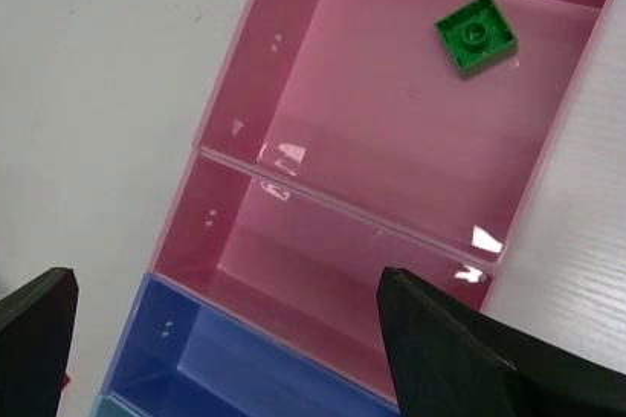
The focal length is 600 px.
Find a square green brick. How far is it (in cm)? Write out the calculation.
Location: (478, 35)
Edge pixels: (461, 7), (492, 62)
Apparent span = √((492 - 461)² + (62 - 7)²) = 63 px
Real span ≈ 3.5 cm
Distance = focal length × real span / apparent span = 600 × 3.5 / 63 = 33.3 cm
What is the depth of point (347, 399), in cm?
34.8
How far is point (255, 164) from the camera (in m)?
0.389
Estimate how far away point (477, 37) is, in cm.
32.8
